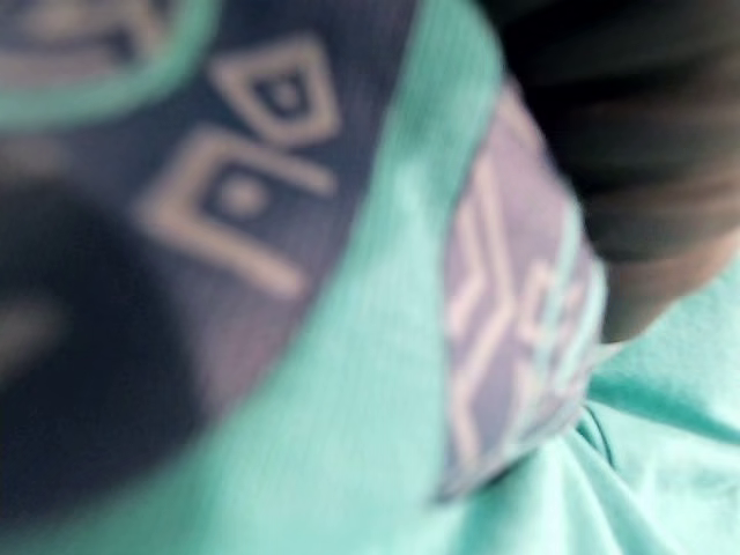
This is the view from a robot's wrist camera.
Prompt: What is the depth value of the spot at pixel (152, 302) (centimeters)? Use a full sentence.
Response: The spot at pixel (152, 302) appears at a camera distance of 3.4 cm.

Prompt: What is the distance between the camera and the spot at pixel (228, 502) (centimeters)? Use a full sentence.
Response: The spot at pixel (228, 502) sits 3.6 cm from the camera.

Prompt: Between the spot at pixel (619, 238) and the spot at pixel (83, 242), which is nearer the lens? Use a full sentence.
Response: The spot at pixel (83, 242) and the spot at pixel (619, 238) differ in depth, and the closer of them is the spot at pixel (83, 242).

Prompt: Determine the additional camera distance of the spot at pixel (438, 503) over the spot at pixel (168, 421). [centimeters] Use a full sentence.
Response: Subtracting the depth of the spot at pixel (168, 421) from that of the spot at pixel (438, 503) gives 2.6 cm.

Prompt: I'd like the distance from the camera to the spot at pixel (361, 482). [centimeters] Use a full sentence.
Response: The spot at pixel (361, 482) is at a depth of 4.5 cm.

